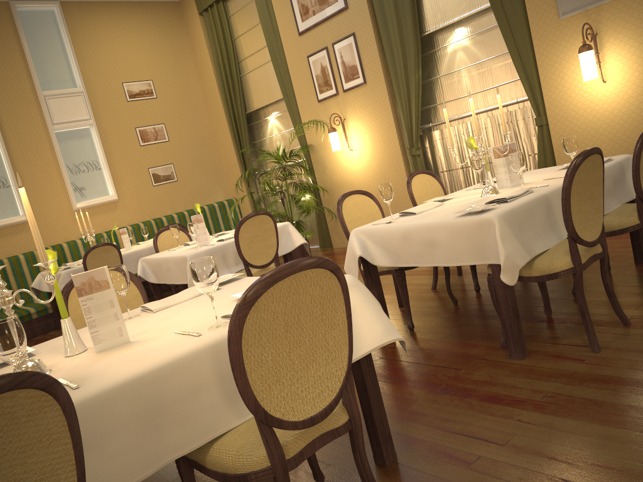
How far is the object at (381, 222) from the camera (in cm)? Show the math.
Edge pixels: (371, 224), (394, 221)
Physical size ≈ 13.7 cm
Size in pixels = √((394 - 371)² + (224 - 221)²) = 23 px
Focal length ≈ 560 px
Distance = focal length × physical size / size in pixels = 560 × 13.7 / 23 = 333.6 cm
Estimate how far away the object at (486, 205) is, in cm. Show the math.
Edge pixels: (470, 205), (498, 205)
Physical size ≈ 15.2 cm
Size in pixels = 498 - 470 = 28 px
Distance = focal length × physical size / size in pixels = 560 × 15.2 / 28 = 304.0 cm
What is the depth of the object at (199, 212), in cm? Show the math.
Edge pixels: (196, 202), (209, 240)
Physical size ≈ 37.7 cm
Size in pixels = √((209 - 196)² + (240 - 202)²) = 40 px
Distance = focal length × physical size / size in pixels = 560 × 37.7 / 40 = 527.8 cm
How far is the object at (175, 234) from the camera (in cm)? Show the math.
Edge pixels: (173, 224), (179, 247)
Physical size ≈ 23.3 cm
Size in pixels = √((179 - 173)² + (247 - 224)²) = 24 px
Distance = focal length × physical size / size in pixels = 560 × 23.3 / 24 = 543.7 cm
